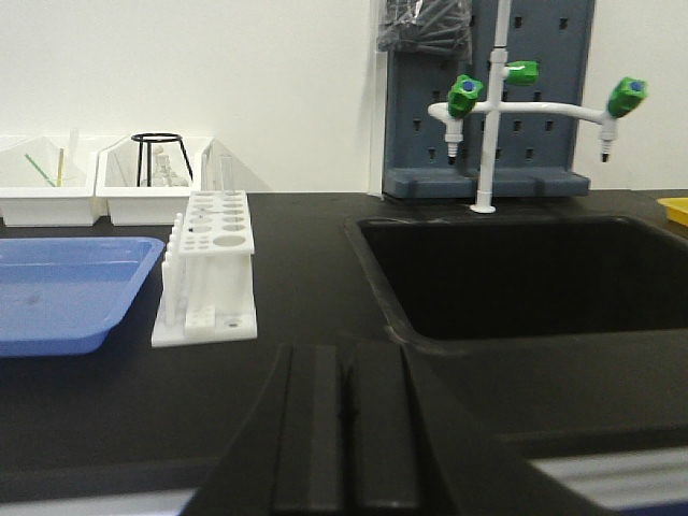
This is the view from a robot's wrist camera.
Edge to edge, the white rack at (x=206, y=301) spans 8.5 cm.
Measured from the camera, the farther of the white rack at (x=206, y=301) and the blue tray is the blue tray.
